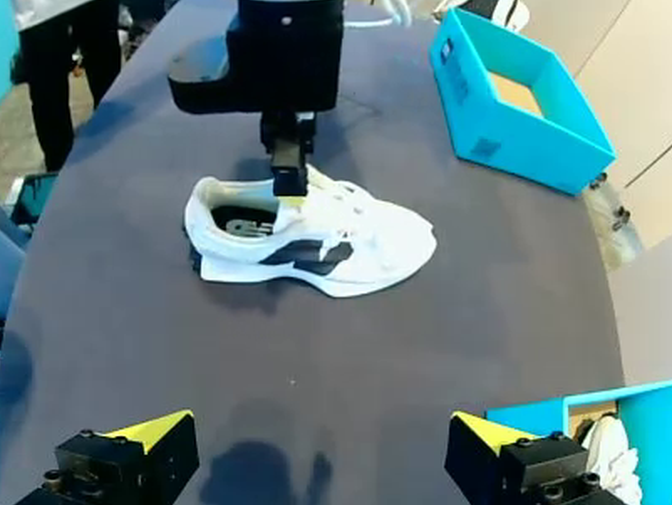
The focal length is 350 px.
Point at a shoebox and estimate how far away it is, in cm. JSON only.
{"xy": [522, 119], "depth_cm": 43.5}
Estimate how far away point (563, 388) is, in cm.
42.5
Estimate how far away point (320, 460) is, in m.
0.351
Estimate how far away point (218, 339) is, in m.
0.380
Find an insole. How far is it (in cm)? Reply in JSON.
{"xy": [250, 222], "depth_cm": 38.9}
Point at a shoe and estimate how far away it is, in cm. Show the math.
Location: (346, 242)
Endpoints: (303, 280), (317, 172)
Apparent span = sqrt((317 - 303)^2 + (280 - 172)^2) = 109 px
Physical span ≈ 12.2 cm
Depth = focal length * physical span / apparent span = 350 * 12.2 / 109 = 39.2 cm
